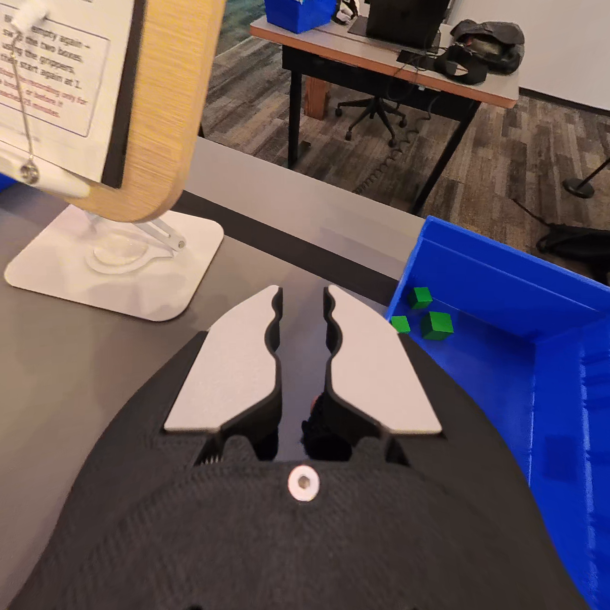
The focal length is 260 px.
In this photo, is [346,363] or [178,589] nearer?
[178,589]

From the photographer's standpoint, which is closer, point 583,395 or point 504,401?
point 583,395

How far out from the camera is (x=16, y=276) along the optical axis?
0.306m

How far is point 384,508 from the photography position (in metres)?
0.046

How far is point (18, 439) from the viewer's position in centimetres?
23.0

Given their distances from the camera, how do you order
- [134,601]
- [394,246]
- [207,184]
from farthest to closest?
[207,184], [394,246], [134,601]

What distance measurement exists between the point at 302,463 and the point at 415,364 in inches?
1.88

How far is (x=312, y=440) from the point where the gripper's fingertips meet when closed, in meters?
0.174

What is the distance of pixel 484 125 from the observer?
266.3 centimetres

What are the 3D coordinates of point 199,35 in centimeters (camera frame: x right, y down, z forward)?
(-5.3, -13.7, 13.0)

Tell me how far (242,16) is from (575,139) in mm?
4452

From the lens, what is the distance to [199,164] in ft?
1.448

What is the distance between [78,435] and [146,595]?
0.929ft

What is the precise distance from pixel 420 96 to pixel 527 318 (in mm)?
1322

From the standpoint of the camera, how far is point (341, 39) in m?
1.187

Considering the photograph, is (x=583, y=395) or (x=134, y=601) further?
(x=583, y=395)

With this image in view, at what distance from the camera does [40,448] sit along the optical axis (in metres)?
0.229

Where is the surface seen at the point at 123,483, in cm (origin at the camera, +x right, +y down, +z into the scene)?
(-3.7, 3.7, 5.2)

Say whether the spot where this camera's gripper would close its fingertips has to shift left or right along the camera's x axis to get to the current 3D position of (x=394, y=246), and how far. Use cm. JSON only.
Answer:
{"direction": "right", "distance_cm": 13.6}

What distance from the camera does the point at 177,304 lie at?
306mm

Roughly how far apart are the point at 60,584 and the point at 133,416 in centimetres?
3.0

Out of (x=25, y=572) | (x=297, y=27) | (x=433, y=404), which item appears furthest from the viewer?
(x=297, y=27)

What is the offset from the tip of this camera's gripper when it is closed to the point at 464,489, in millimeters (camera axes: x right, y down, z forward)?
(33, 46, -92)

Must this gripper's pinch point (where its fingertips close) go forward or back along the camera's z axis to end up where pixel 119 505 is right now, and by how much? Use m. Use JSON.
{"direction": "back", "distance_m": 0.095}

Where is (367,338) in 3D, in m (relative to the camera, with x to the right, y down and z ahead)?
(0.022, 0.012, 0.091)

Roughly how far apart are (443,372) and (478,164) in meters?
2.970

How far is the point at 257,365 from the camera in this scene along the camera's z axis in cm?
8.0
